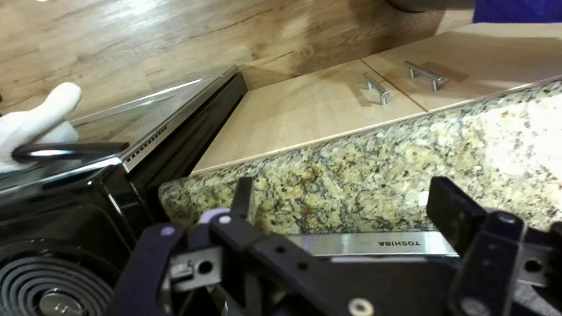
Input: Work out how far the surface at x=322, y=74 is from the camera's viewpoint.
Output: 1.017 m
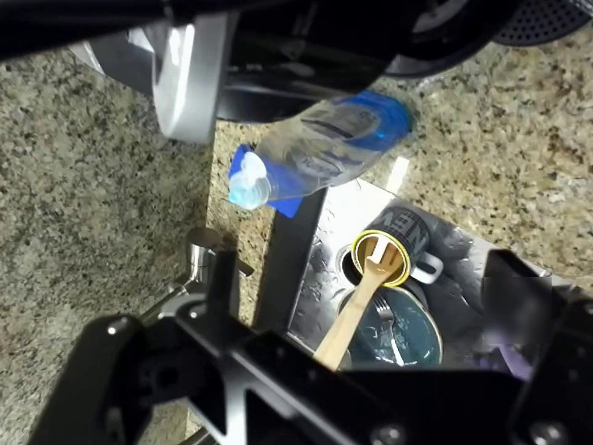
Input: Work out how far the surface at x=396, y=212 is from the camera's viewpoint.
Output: 0.700 m
